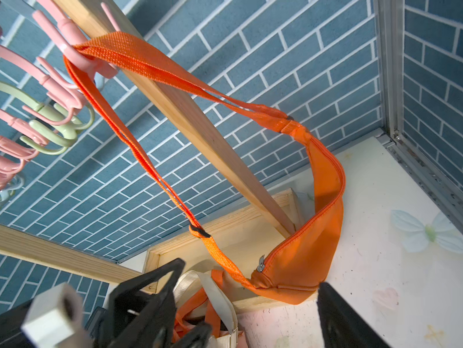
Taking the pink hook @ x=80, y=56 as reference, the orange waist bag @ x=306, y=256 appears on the right side in the photo.
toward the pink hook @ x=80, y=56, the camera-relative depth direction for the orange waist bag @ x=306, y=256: closer
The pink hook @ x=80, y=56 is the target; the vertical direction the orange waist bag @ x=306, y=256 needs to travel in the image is up.
